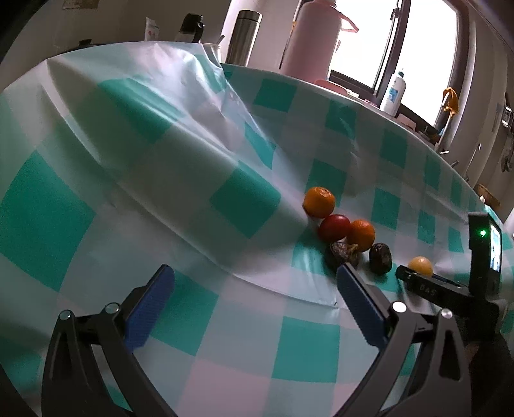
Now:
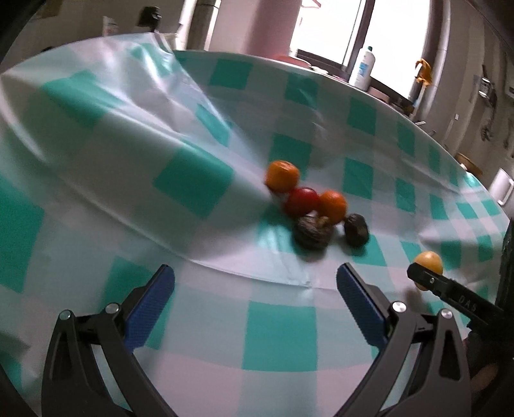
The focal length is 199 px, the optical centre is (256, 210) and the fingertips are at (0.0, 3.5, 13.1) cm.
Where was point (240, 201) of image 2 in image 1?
[280, 223]
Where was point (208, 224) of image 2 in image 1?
[252, 242]
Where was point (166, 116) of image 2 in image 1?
[220, 134]
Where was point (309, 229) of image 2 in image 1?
[340, 255]
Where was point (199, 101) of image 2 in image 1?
[245, 119]
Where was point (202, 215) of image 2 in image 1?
[248, 234]
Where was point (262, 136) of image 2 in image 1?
[302, 160]
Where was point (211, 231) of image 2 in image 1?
[254, 249]
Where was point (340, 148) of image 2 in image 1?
[372, 178]
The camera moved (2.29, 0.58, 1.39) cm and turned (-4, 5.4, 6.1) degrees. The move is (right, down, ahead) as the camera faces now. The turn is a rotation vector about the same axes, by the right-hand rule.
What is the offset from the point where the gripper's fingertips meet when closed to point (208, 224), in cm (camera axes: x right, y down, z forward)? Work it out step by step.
Same point in image 1: (252, 242)
Lens distortion: small
With the camera's turn undone = (252, 242) rotated by (4, -5.4, -6.1) degrees = (236, 229)
Shift in x = 236 - 208 = 28 px
Pixels from centre = 236 - 256 = -20 px
Depth = (focal length * move right - pixels from centre * move ahead) / shift = (199 * 2.29 - (-20) * 1.39) / 28 = (455.71 - (-27.8)) / 28 = 483.51 / 28 = 17.3 cm
Right of the camera = (x - centre x) * depth / focal length = (208 - 256) * 17.3 / 199 = -4.2 cm
Down from the camera = (y - centre y) * depth / focal length = (224 - 210) * 17.3 / 199 = 1.2 cm
Offset = (right, down, depth) - fingertips = (-4.2, 1.2, 17.3) - (0.0, 3.5, 13.1) = (-4.2, -2.3, 4.2) cm
Between the fingers? no
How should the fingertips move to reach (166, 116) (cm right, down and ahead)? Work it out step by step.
Same point in image 1: (220, 134)
Lens distortion: too large to triangulate
Estimated depth ≈ 14.7 cm
Right of the camera ≈ -7.9 cm
Down from the camera ≈ -8.3 cm
Offset = (right, down, depth) - fingertips = (-7.9, -8.3, 14.7) - (0.0, 3.5, 13.1) = (-7.9, -11.8, 1.6) cm
Between the fingers? no
